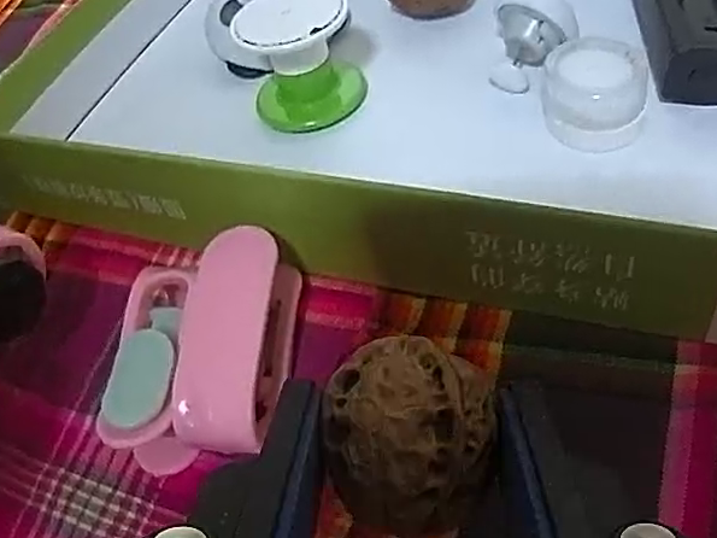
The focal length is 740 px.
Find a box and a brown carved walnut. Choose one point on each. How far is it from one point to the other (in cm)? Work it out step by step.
Box: pixel (528, 252), depth ≈ 14.0 cm
Brown carved walnut: pixel (406, 449), depth ≈ 10.3 cm
Difference in the image plane ≈ 3.5 cm
Depth difference = 14.0 − 10.3 = 3.7 cm
Total distance = √(difference in the image plane² + depth difference²) = √(3.5² + 3.7²) = 5.1 cm
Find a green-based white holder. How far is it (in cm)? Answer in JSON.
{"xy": [292, 66], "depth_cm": 19.8}
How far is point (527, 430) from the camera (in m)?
0.101
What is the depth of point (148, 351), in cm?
14.4
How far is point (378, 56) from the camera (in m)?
0.230
